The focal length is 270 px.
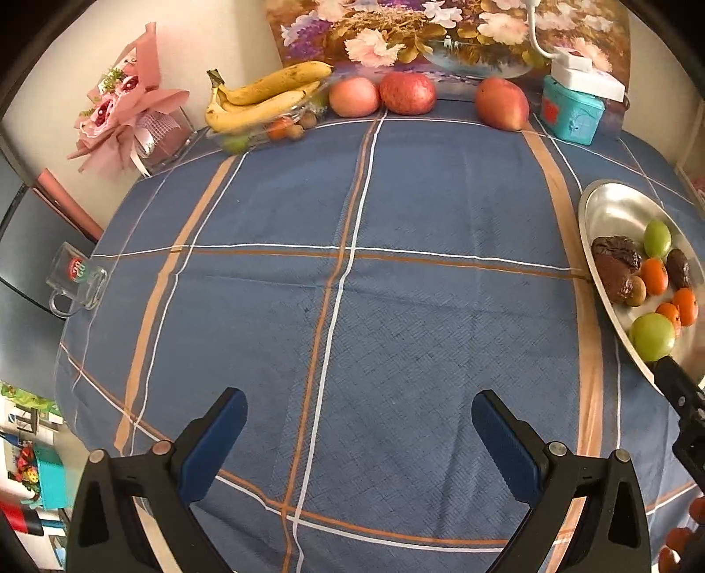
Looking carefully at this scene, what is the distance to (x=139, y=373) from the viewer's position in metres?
0.216

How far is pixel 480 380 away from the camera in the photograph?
158mm

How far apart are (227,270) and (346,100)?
270 millimetres

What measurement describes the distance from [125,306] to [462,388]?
0.394m

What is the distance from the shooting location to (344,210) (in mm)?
237

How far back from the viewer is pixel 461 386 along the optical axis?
0.160m

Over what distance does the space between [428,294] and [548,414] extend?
123 millimetres

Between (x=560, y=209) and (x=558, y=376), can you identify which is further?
(x=560, y=209)

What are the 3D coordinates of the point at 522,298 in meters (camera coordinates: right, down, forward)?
(0.122, -0.008, 0.172)

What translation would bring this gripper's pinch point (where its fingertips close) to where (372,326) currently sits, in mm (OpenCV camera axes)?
(11, -23, 58)

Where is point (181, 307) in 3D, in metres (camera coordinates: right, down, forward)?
(-0.179, -0.002, 0.235)

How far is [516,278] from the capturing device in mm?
179

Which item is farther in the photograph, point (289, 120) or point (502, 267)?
point (289, 120)

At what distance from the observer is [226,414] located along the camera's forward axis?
3.30 inches

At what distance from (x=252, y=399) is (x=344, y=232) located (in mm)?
156

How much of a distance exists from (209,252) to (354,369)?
202mm

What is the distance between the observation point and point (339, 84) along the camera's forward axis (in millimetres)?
274

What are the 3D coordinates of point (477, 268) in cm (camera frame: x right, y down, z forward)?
(9.1, -3.1, 18.9)

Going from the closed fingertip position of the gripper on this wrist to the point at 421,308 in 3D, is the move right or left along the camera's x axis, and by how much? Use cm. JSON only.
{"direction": "right", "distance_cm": 4.5}

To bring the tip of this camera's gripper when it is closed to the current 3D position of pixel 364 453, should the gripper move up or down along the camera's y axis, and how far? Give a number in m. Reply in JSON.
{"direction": "down", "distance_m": 0.057}

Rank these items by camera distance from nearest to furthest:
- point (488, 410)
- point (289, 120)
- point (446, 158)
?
point (488, 410) → point (446, 158) → point (289, 120)

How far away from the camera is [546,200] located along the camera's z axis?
7.69 inches

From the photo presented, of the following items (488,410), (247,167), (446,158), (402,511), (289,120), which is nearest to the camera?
(488,410)

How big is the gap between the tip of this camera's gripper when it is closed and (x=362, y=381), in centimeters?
4.6

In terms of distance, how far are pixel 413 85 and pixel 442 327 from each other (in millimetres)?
304

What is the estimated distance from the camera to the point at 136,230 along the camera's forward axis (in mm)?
335

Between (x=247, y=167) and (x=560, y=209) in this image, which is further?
(x=247, y=167)
